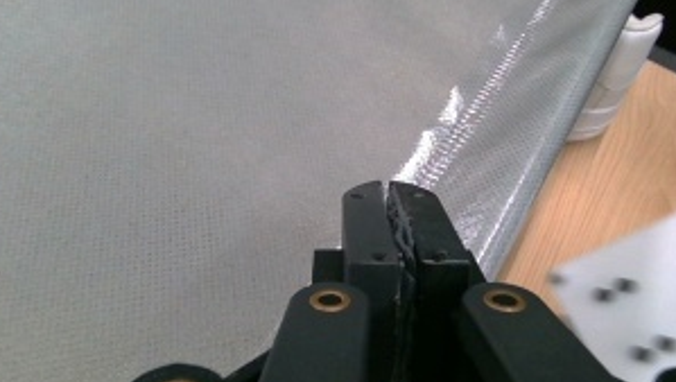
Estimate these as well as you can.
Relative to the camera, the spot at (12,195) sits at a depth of 11.4 centimeters.
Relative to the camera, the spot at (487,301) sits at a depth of 7.1 centimeters.
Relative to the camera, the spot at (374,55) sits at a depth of 15.1 centimeters.
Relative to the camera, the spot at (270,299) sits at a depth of 10.7 centimeters.
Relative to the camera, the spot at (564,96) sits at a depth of 14.2 centimeters.
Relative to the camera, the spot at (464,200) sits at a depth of 11.8 centimeters.
